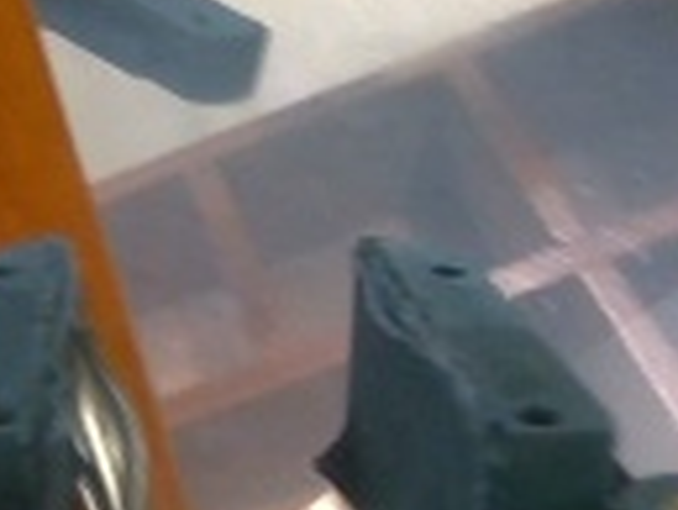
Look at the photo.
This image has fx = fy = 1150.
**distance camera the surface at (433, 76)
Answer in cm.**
Roughly 22.5 cm from the viewpoint.

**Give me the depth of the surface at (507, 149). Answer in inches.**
Looks like 8.7 in.

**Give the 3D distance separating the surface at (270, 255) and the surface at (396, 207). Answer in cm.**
It's about 2.9 cm.

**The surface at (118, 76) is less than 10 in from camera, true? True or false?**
true

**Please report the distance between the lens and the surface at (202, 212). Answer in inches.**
Roughly 7.2 in from the viewpoint.

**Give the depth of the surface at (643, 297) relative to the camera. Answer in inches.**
8.2 in from the camera.

